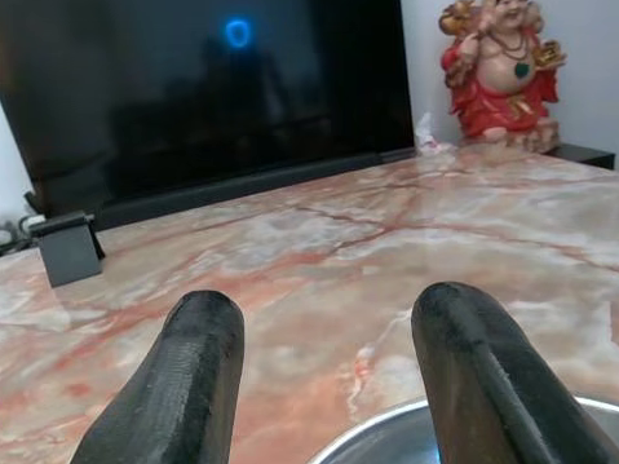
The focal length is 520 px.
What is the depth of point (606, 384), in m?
0.296
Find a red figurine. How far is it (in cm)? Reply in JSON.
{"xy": [505, 63], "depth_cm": 134.8}
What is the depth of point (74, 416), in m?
0.371
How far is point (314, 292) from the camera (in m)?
0.484
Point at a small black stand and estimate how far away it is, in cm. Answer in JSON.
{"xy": [67, 247], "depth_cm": 65.4}
